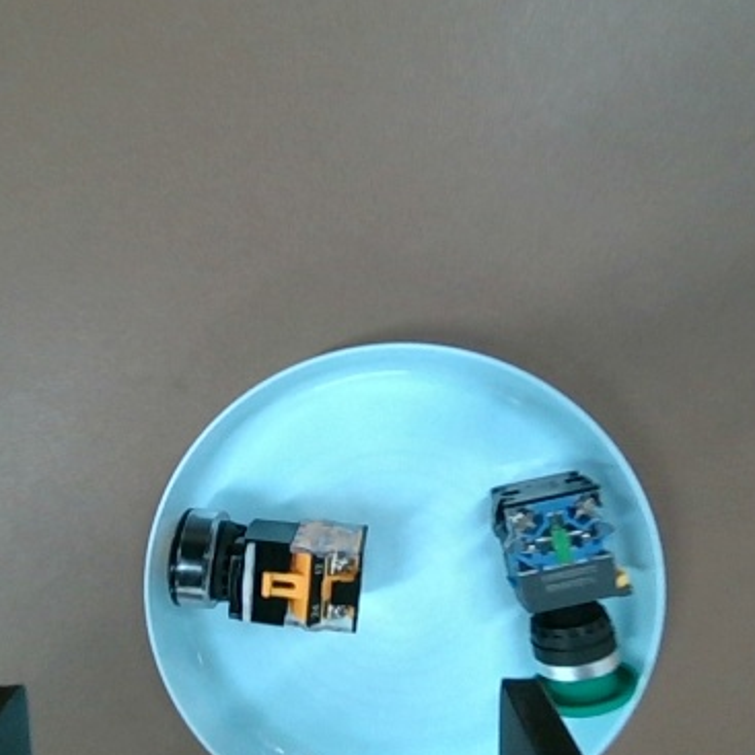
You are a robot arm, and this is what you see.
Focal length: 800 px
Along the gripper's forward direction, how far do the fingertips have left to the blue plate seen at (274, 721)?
14.0 cm along the approach axis.

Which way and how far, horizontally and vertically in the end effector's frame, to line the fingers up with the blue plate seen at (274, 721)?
You'd move 0.7 cm to the left and 7.7 cm down.

